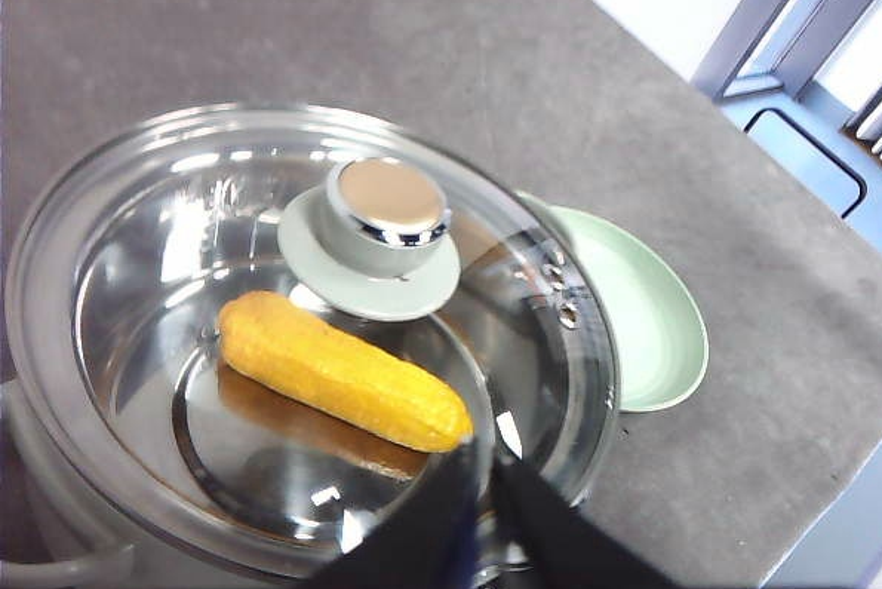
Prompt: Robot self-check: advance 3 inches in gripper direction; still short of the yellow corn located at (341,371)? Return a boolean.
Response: true

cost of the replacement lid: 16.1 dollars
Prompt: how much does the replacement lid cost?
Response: the replacement lid costs 16.1 dollars.

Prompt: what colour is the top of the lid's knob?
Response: the top of the knob is a coppery tan colour with a shiny silver rim.

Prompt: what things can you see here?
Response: there's a pot with a clear lid, a long yellow corn-like object, a pale oval dish and a dark gripper on a grey surface.

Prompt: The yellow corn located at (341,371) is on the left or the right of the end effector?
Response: left

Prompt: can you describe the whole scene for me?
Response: a pot with a see-through lid sits on a grey tabletop, and a long yellow object that looks like corn is with it, near the lid's knob. a pale green dish is partly tucked behind the lid, and the dark tips of a gripper reach in from the bottom edge. past the table's edge there's something light blue in the background.

